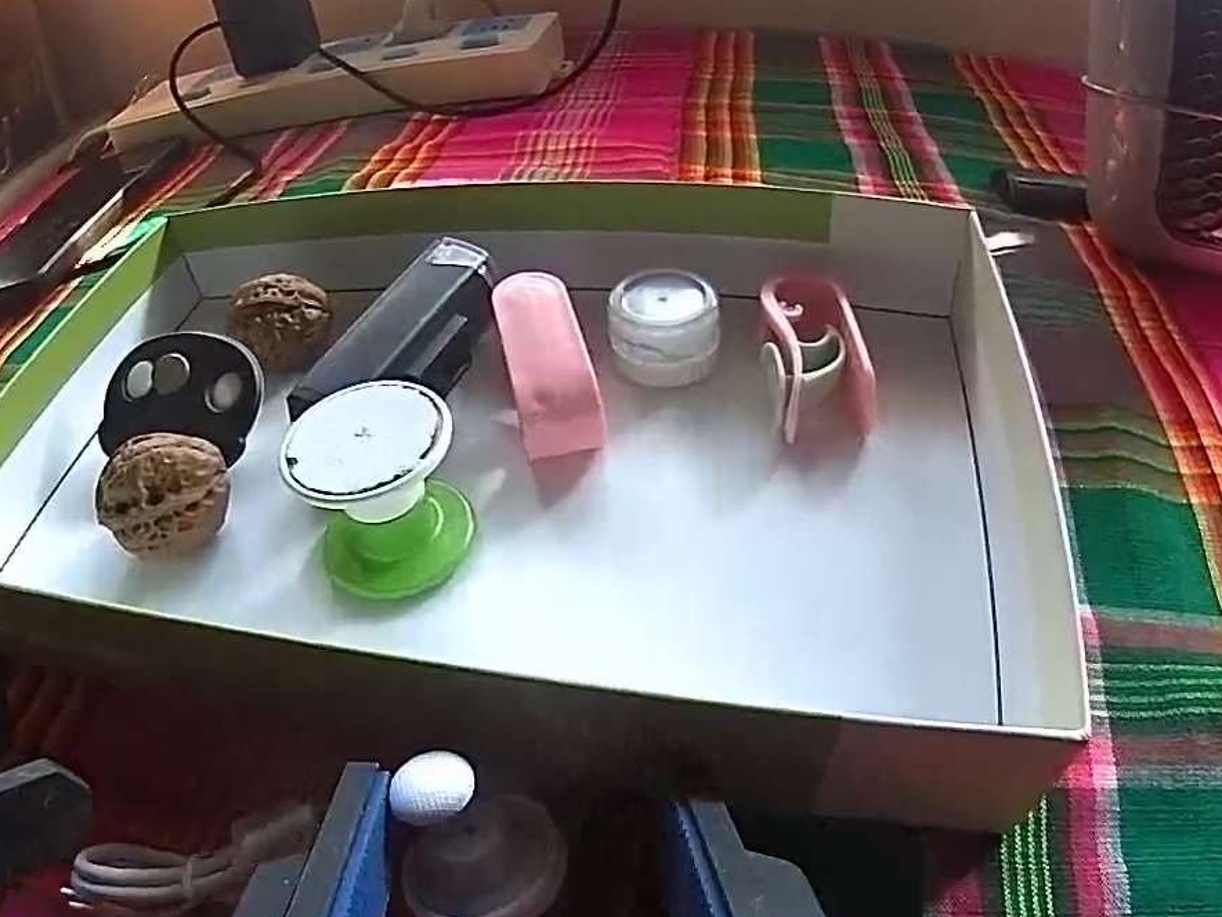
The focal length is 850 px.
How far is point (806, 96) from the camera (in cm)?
32.6
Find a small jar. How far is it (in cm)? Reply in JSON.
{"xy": [666, 327], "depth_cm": 18.8}
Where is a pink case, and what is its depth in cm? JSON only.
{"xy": [549, 361], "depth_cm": 17.9}
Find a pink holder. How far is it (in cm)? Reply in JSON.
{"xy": [823, 354], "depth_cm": 18.4}
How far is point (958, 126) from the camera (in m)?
0.296
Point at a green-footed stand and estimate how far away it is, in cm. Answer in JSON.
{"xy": [387, 479], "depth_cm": 15.0}
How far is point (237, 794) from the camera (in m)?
0.150
